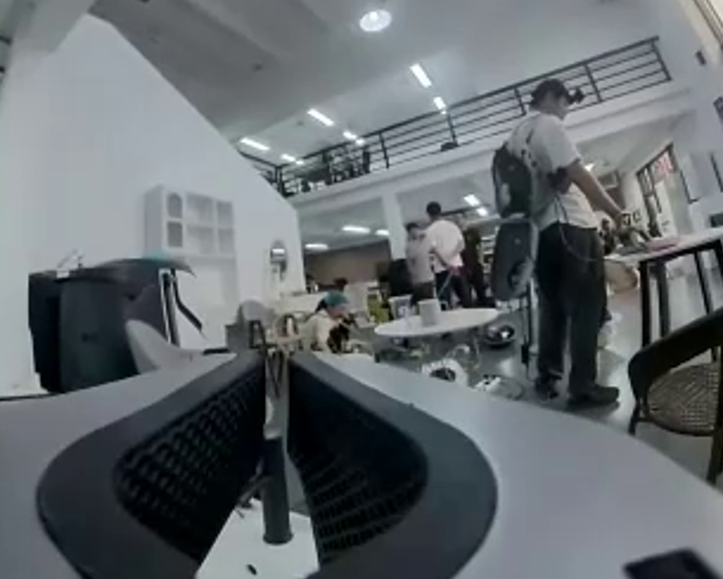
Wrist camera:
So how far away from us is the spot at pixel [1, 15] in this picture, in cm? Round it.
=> Around 91 centimeters
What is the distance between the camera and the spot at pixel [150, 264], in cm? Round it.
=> Around 150 centimeters
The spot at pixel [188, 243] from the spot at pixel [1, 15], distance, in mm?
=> Around 2234 millimeters
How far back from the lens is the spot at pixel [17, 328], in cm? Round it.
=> Around 119 centimeters
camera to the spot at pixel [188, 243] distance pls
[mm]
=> Around 2850 millimeters
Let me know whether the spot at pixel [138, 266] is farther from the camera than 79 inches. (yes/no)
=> No
